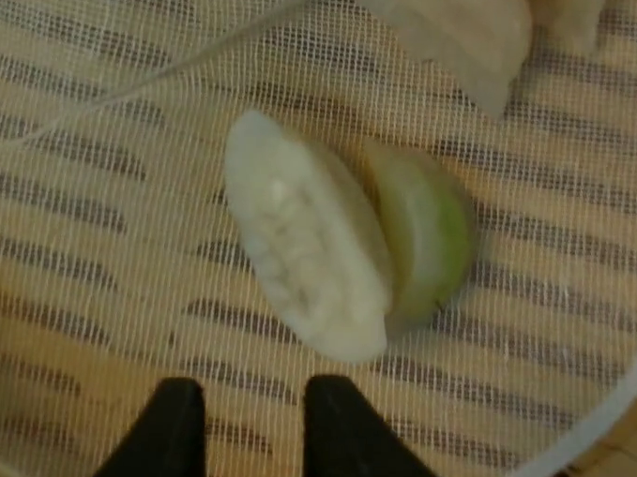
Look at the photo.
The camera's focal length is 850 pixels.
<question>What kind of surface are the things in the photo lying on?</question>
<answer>A tan mesh surface with dark slots</answer>
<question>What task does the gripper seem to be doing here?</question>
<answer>Reaching to pick up food-like pieces</answer>
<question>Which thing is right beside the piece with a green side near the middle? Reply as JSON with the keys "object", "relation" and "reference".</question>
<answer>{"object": "whitish wedge-shaped piece", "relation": "next to", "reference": "piece with a green side"}</answer>
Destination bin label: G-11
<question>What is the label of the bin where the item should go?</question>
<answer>G-11</answer>
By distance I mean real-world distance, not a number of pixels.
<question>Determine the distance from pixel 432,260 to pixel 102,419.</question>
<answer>3.7 in</answer>
